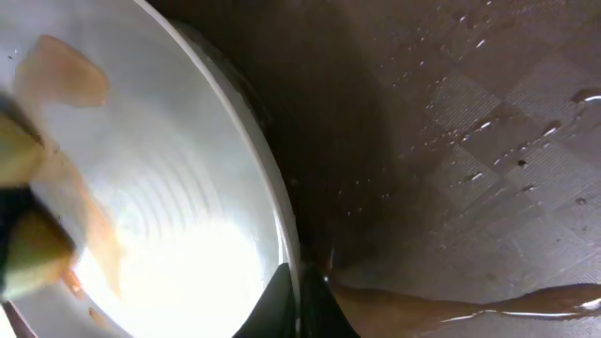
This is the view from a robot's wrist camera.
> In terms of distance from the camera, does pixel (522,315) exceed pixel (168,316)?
nope
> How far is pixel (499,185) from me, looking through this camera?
It's roughly 3 inches from the lens.
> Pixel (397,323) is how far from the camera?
4 inches or so.
